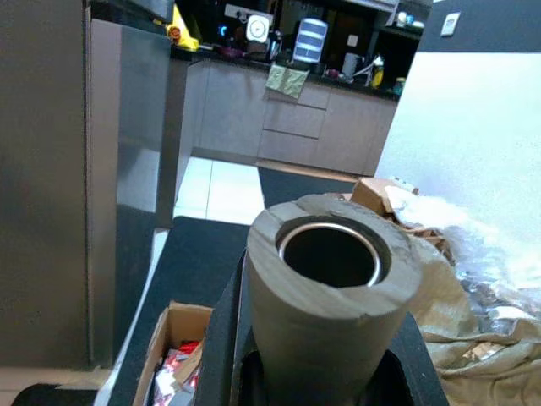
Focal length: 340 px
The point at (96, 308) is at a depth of 32.1 in.
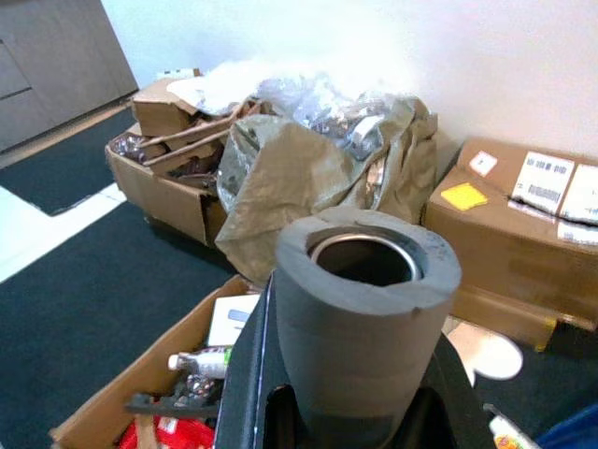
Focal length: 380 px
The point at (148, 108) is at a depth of 41.6 in.
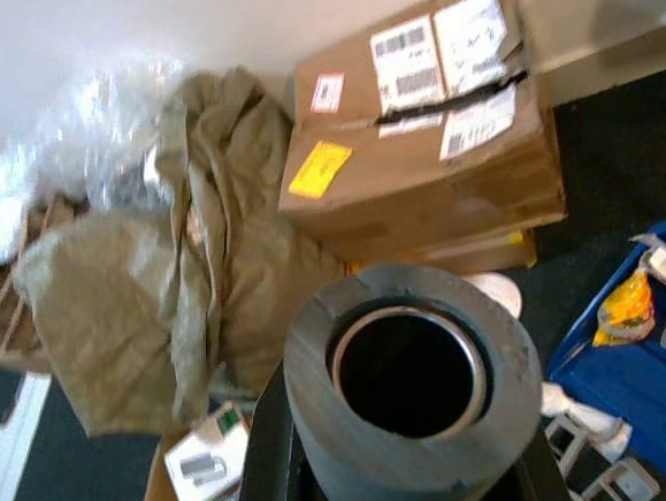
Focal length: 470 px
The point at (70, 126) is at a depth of 35.0 in.
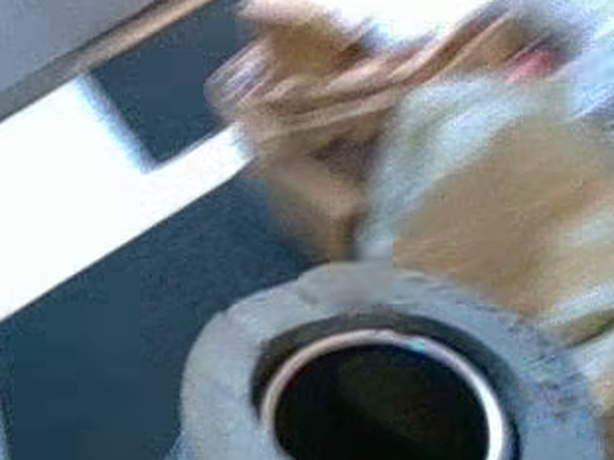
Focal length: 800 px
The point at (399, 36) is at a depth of 40.2 in.
